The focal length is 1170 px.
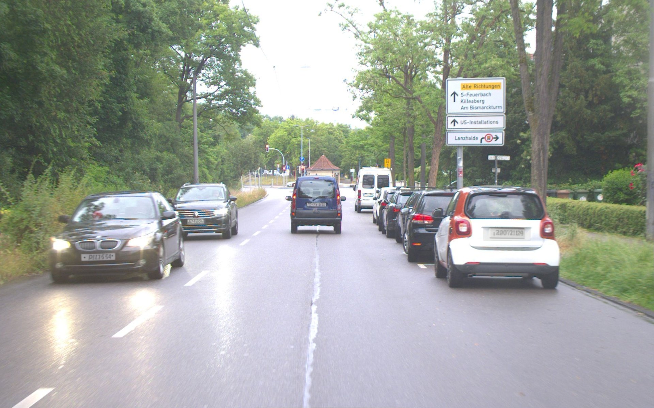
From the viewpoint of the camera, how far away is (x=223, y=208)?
3375 centimetres

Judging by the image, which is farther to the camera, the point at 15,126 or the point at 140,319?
the point at 15,126

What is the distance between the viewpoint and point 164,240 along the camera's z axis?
63.3 feet

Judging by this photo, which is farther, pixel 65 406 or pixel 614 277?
pixel 614 277

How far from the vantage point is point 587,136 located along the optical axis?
58726 mm

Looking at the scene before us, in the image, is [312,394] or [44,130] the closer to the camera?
[312,394]

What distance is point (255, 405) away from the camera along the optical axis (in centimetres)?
802

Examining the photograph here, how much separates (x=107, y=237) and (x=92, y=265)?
56 centimetres

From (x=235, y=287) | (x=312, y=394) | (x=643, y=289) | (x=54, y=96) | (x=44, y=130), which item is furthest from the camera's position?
(x=44, y=130)

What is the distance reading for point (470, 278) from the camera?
56.9ft

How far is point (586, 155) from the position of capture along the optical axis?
59.7 m

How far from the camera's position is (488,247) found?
56.9 ft

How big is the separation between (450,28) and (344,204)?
18354 mm

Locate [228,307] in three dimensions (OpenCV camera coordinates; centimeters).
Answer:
(-121, 134, 1463)

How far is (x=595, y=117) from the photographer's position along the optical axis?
60762mm

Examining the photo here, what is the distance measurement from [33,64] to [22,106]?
1576mm

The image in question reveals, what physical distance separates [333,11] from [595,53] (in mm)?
13589

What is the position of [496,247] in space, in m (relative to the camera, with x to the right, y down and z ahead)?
(2.55, 0.70, 17.30)

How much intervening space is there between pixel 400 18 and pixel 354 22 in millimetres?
2422

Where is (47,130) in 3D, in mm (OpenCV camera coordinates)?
(-10736, -2663, 45210)

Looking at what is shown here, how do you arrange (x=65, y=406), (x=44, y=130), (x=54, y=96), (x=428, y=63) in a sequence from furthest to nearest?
(x=428, y=63) > (x=44, y=130) > (x=54, y=96) > (x=65, y=406)

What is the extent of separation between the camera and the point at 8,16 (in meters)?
37.4

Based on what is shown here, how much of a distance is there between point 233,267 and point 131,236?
266cm
